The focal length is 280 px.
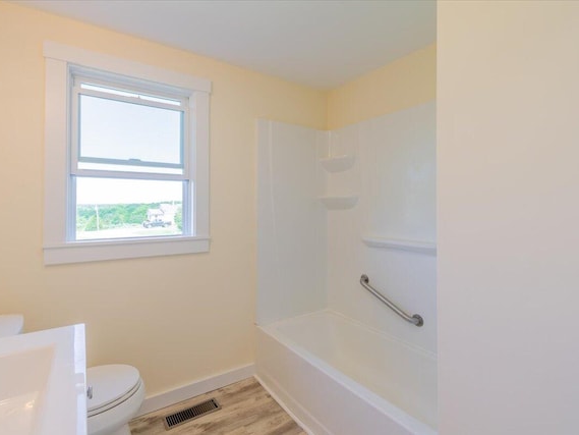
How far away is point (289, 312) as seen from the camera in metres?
2.40

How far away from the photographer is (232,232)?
2.14 m

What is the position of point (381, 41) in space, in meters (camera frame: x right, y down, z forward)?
(0.59, -1.15, 1.85)

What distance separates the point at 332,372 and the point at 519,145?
141 centimetres

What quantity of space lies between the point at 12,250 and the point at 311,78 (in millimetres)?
2326

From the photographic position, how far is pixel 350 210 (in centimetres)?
243

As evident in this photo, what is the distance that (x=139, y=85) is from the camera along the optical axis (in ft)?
6.00

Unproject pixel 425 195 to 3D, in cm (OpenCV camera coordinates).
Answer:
(90, -15, 190)

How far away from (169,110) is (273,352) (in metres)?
1.90

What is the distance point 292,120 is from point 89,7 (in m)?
1.50

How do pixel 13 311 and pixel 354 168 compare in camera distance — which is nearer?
pixel 13 311

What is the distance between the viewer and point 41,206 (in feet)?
4.87

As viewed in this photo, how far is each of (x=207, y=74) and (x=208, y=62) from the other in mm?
90

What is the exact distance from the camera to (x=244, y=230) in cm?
220

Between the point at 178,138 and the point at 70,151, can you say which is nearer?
the point at 70,151

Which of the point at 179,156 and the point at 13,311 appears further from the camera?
the point at 179,156

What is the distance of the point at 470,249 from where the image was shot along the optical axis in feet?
2.75

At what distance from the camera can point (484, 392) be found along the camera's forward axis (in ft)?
2.67

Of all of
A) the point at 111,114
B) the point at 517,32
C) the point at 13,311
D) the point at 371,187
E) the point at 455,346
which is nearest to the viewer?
the point at 517,32

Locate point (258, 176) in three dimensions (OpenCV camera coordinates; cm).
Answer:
(-25, -33, 223)

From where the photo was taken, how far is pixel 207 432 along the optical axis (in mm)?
1615

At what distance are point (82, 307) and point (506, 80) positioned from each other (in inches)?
85.0

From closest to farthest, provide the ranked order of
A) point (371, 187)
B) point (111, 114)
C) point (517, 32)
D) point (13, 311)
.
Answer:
point (517, 32)
point (13, 311)
point (111, 114)
point (371, 187)
